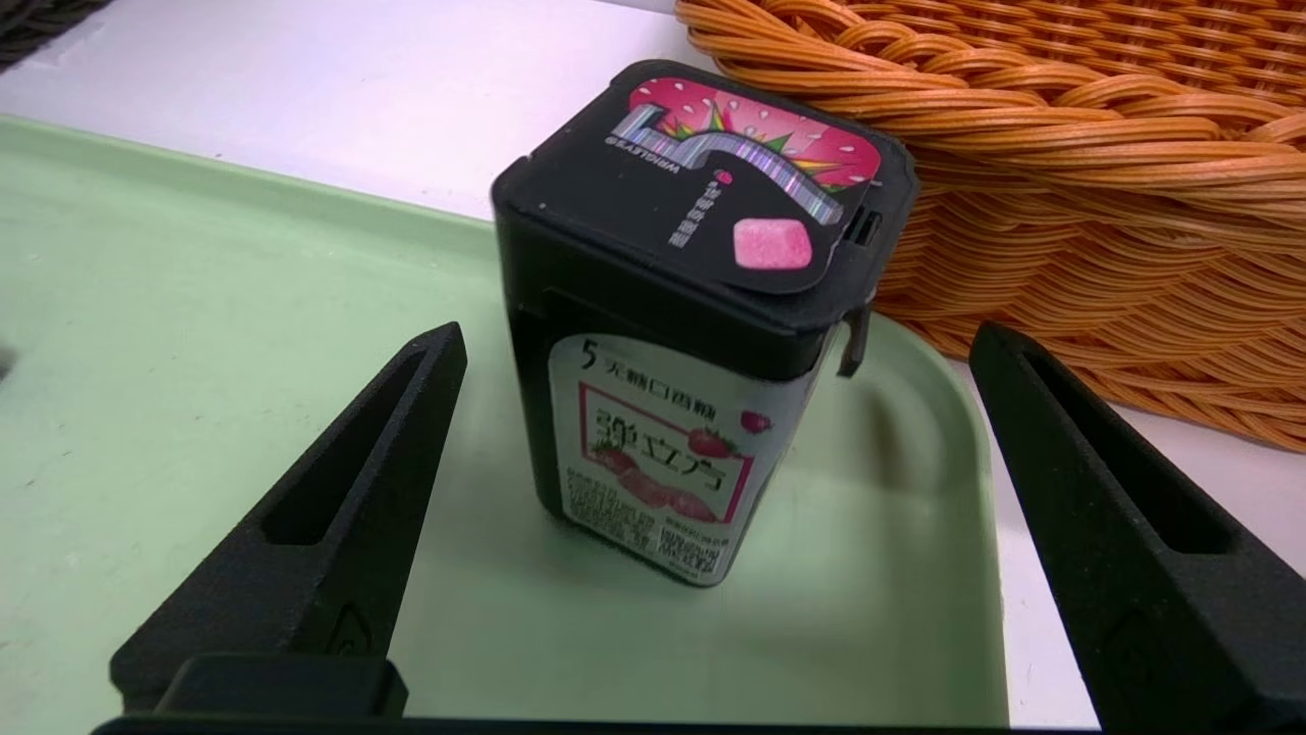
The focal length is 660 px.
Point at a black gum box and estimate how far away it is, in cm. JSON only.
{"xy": [700, 215], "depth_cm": 7.4}
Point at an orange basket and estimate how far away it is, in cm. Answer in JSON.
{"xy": [1095, 118], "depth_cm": 8.7}
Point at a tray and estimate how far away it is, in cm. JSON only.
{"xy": [219, 287], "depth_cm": 16.7}
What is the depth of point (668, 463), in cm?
9.4
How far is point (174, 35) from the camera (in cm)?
24.4
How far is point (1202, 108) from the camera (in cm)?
8.7
